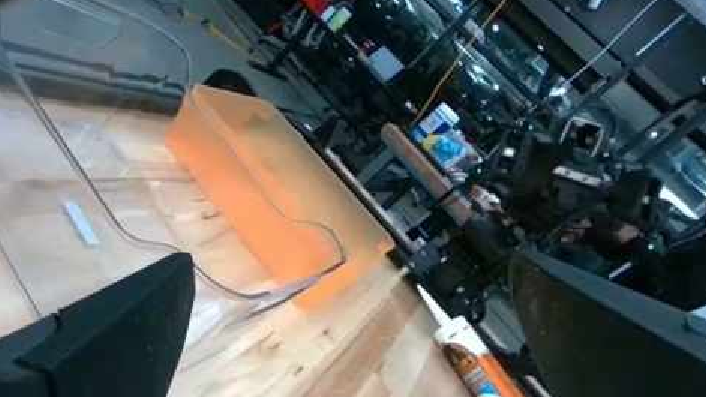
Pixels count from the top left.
depth of the spot at (123, 372) ... 0.073 meters
the spot at (20, 42) camera distance ... 0.337 meters
the spot at (72, 379) distance from lens ... 0.060 meters
the spot at (318, 132) camera depth ... 0.891 meters
distance between the spot at (318, 132) and the spot at (20, 42) ... 0.584 meters
